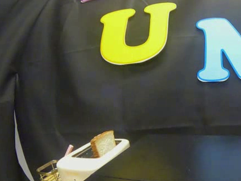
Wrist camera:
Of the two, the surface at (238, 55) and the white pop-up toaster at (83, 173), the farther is the surface at (238, 55).
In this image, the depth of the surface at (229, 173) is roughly 14.5 centimetres.
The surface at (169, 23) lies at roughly 65.5 centimetres from the camera.
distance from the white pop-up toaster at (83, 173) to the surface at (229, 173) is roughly 25.1 centimetres
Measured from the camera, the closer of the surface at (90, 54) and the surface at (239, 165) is the surface at (239, 165).
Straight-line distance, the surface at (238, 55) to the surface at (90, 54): 56.3 centimetres.
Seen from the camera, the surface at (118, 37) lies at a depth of 71.7 centimetres.
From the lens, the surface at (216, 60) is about 55.5 centimetres away.
